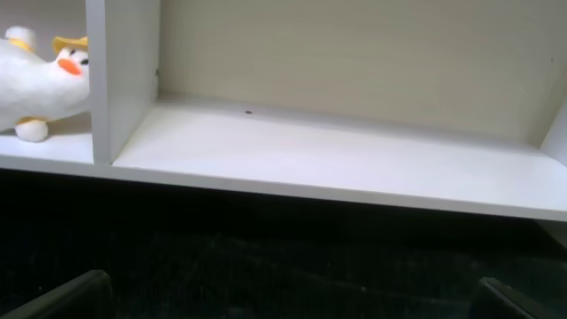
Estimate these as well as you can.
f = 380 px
### depth of the white shelf located at <362, 157>
Give it in inches. Just the number.
15.2

### For this photo, is the surface at <309, 68> or the white plush duck located at <7, 82> closer to the camera?
white plush duck located at <7, 82>

### Between the surface at <309, 68> and the surface at <252, 188>, how far is it (inches)? Just the number.
8.8

### The white plush duck located at <7, 82> from the white shelf located at <362, 157>, distance (inches)? Just the number.
12.2

### is the surface at <249, 209> nearer to camera compared to the surface at <452, 197>
Return a boolean.
false

### Report the depth value at the surface at <328, 223>. Give it in inches. Just the number.
17.1

### Compare the depth of the surface at <201, 113> and the surface at <252, 188>; which is closer to the camera?
surface at <252, 188>

